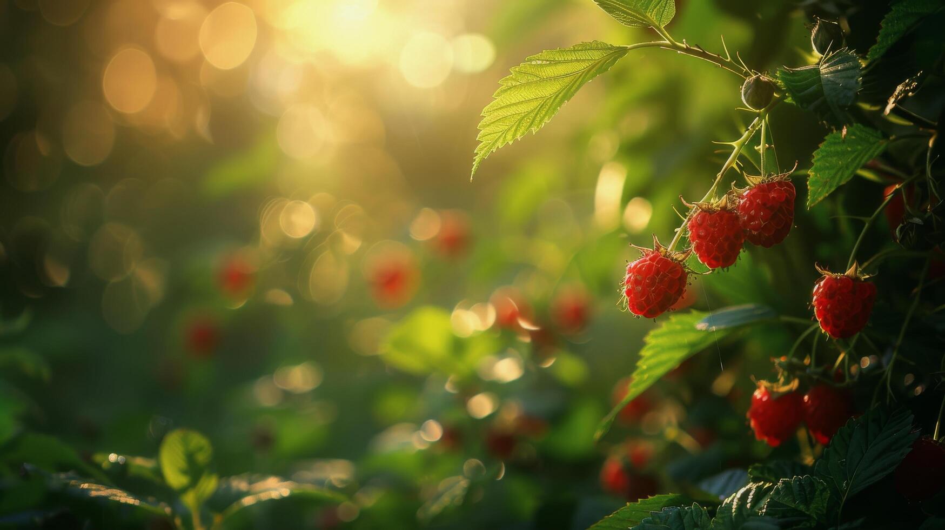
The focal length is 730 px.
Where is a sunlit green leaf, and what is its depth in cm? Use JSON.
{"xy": [540, 92], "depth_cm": 21.5}
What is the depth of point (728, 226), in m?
0.20
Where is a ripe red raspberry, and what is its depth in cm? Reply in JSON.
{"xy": [655, 281], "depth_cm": 21.1}
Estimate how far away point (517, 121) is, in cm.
21.5
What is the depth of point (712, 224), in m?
0.20
